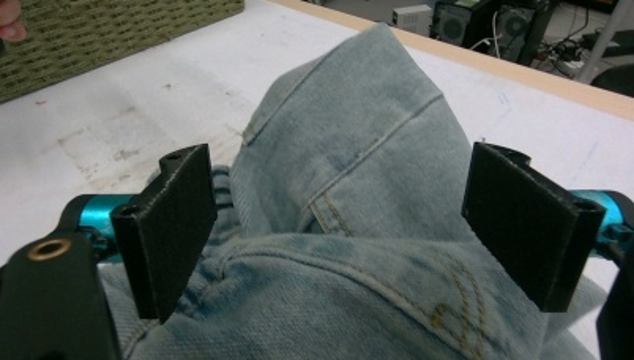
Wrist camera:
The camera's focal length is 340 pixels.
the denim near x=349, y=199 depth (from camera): 159 millimetres
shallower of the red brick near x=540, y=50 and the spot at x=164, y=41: Not in frame
